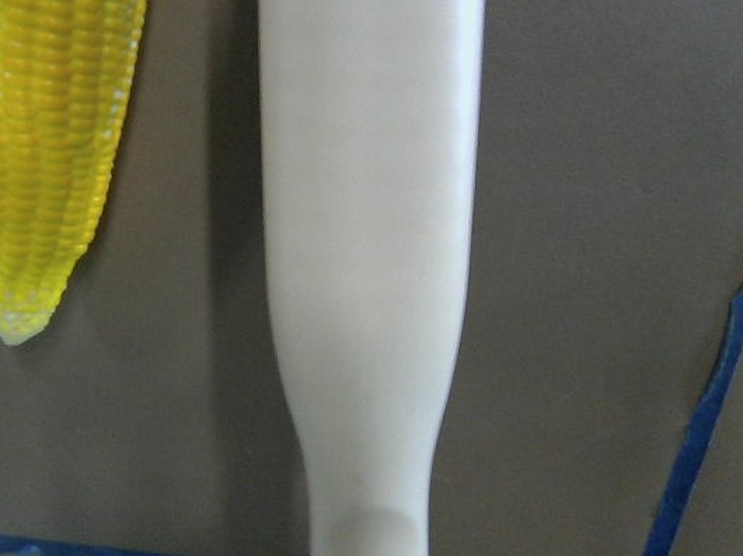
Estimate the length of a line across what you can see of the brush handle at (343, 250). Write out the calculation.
Real span ≈ 4.0 cm
Endpoints: (265, 250), (468, 250)
Span in the image = 468 - 265 = 203 px
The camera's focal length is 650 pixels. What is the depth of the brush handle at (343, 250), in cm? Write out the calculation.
Distance = focal length × real span / span in the image = 650 × 4.0 / 203 = 12.8 cm
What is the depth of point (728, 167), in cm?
20.9
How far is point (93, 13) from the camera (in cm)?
17.1
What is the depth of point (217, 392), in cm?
24.3
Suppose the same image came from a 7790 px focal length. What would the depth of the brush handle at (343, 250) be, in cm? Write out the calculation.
Distance = focal length × real span / span in the image = 7790 × 4.0 / 203 = 153.5 cm
